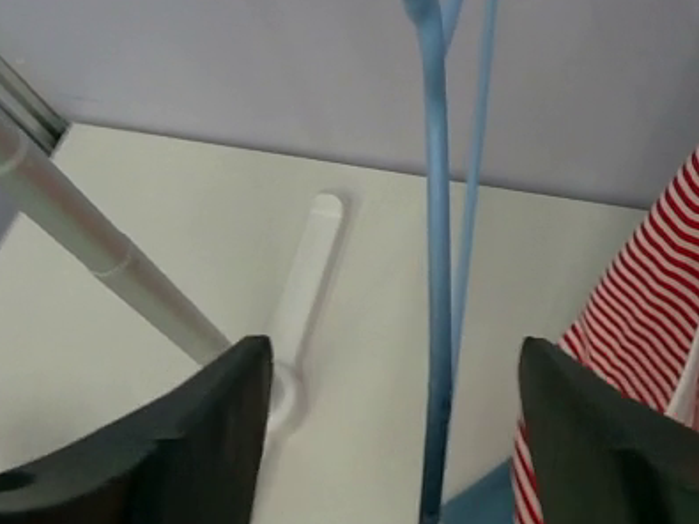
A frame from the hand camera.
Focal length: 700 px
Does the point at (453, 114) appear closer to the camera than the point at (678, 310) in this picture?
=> no
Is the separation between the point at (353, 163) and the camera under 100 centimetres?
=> yes
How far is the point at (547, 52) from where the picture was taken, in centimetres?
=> 44.0 centimetres
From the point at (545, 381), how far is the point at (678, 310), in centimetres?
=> 24.6 centimetres
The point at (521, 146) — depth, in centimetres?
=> 53.8 centimetres
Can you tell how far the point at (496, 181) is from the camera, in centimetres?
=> 59.7 centimetres
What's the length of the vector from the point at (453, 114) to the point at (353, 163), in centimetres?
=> 14.1 centimetres
